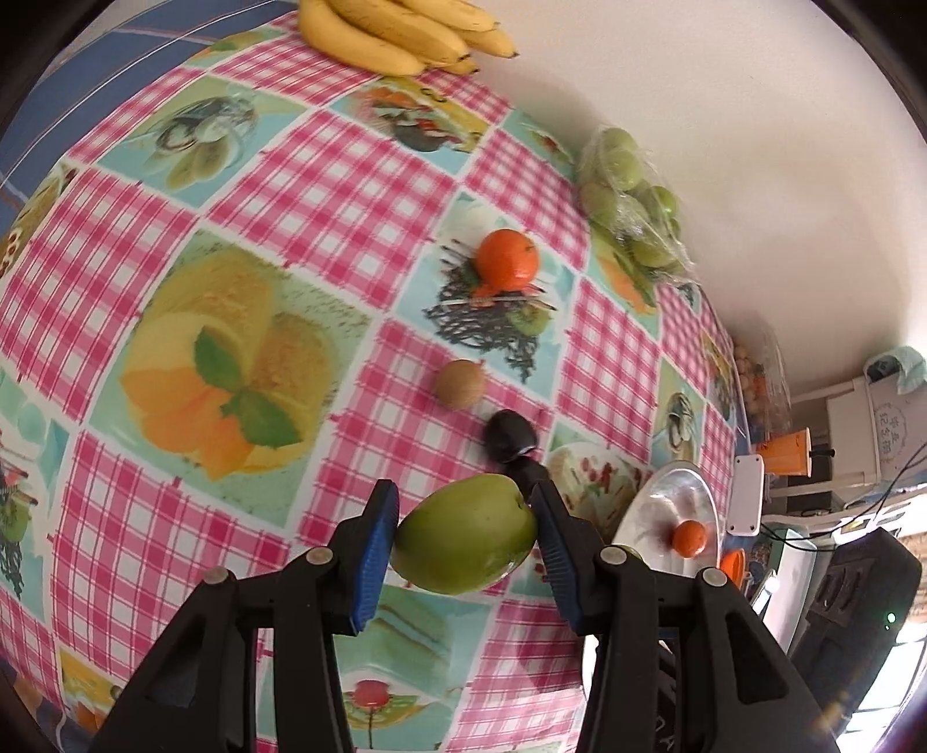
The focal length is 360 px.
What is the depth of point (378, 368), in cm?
17.8
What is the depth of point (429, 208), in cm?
21.1
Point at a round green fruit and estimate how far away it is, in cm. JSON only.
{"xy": [468, 534], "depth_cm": 9.9}
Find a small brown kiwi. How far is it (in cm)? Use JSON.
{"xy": [462, 380], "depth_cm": 17.6}
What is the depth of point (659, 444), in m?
0.30
